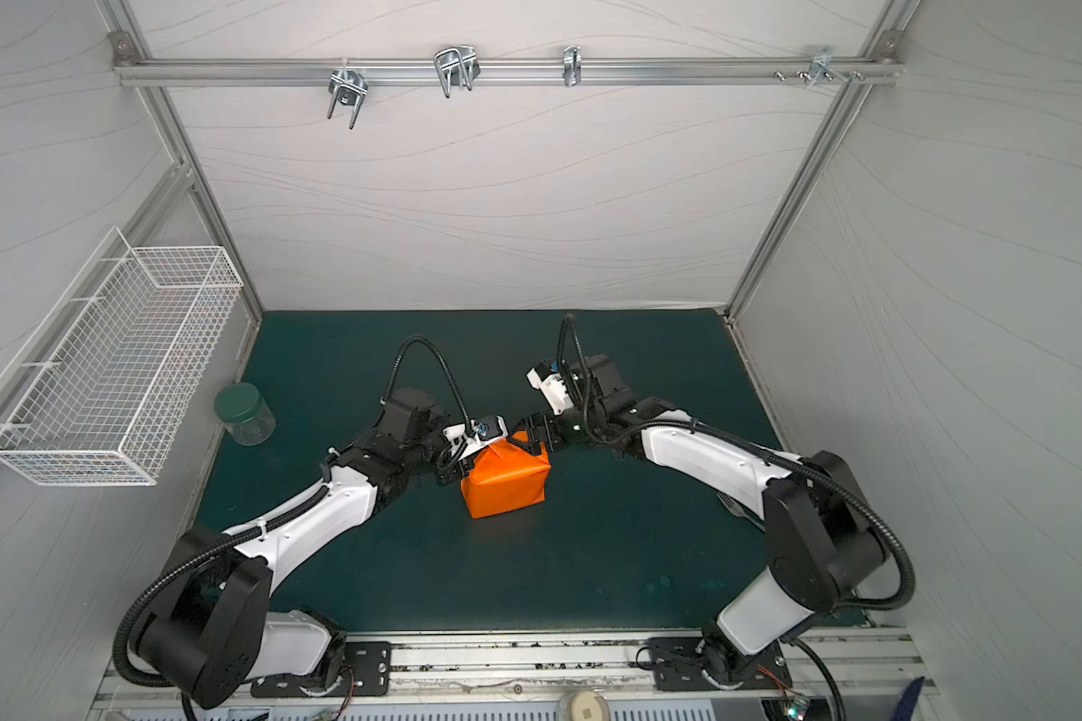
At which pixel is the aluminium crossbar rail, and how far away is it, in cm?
(854, 71), 81.6 cm
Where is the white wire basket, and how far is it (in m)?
(102, 389), 0.700 m
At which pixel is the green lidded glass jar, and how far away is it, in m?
(250, 420), 0.940 m
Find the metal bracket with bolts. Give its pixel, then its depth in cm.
(823, 67), 78.6 cm
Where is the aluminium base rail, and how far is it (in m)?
(551, 667), 0.764 m
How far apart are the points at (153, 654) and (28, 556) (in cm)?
27.7
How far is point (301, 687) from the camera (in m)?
0.682
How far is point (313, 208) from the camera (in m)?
1.047
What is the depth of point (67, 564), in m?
0.688
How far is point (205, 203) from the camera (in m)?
1.008
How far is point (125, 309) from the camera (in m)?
0.763
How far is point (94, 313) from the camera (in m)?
0.698
